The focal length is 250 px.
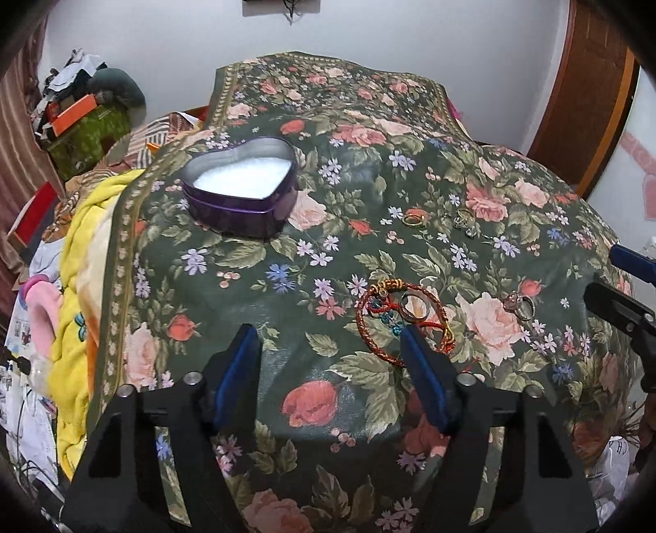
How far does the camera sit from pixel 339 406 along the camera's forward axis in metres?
0.111

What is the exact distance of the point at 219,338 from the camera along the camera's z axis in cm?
12.6

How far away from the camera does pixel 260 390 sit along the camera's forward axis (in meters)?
0.112

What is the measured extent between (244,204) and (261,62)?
65.3 centimetres

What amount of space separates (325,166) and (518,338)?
223 millimetres

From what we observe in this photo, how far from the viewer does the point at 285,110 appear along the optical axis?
497mm

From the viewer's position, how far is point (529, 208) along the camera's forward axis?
203 millimetres

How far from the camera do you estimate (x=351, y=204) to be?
0.213m

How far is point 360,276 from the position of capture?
16.4cm

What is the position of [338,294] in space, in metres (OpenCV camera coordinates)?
(0.006, 0.018, 0.154)

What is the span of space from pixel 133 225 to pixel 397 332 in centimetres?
24.5

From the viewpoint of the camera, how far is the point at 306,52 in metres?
1.031

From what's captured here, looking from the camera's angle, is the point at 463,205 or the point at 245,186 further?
the point at 463,205

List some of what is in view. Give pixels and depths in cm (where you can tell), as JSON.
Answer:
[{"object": "floral bedspread", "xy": [369, 135], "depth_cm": 24.9}, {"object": "purple heart-shaped tin", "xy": [242, 192]}, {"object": "red braided bracelet", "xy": [404, 323]}, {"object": "silver ring", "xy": [414, 306]}, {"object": "wooden door", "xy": [581, 94]}, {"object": "yellow blanket", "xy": [82, 254]}]

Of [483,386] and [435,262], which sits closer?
[483,386]

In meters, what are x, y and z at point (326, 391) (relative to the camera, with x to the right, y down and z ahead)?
(-0.001, 0.064, 0.116)

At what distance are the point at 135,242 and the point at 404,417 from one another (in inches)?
9.59

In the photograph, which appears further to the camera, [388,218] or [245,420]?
[388,218]
